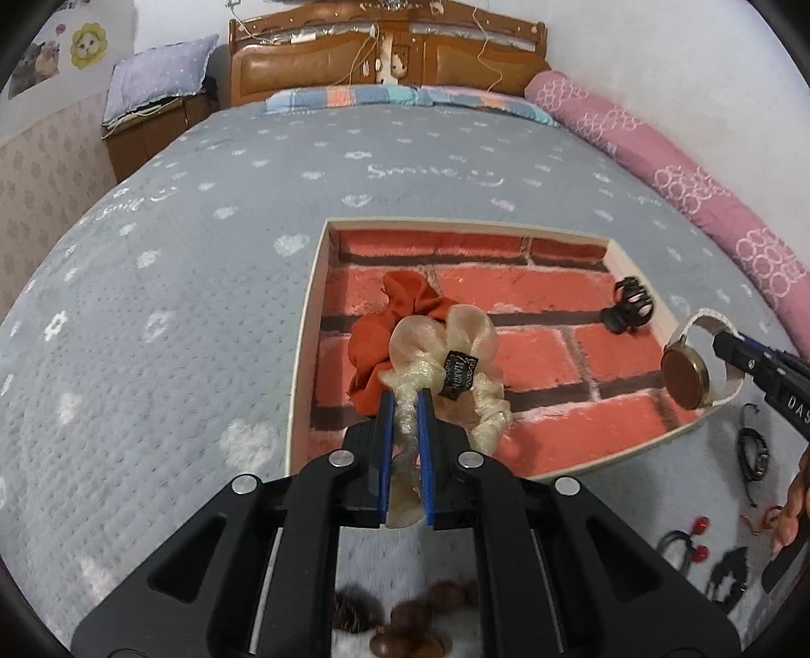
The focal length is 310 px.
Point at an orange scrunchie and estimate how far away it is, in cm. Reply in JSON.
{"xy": [400, 304], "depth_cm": 20.5}
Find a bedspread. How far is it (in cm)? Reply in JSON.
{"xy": [177, 304], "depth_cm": 24.2}
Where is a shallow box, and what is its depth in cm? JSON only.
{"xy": [304, 350], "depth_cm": 18.3}
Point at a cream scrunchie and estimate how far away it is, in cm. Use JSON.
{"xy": [441, 350], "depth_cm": 13.5}
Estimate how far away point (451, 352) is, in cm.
13.3
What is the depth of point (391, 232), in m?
0.29
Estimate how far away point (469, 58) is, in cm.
119.0
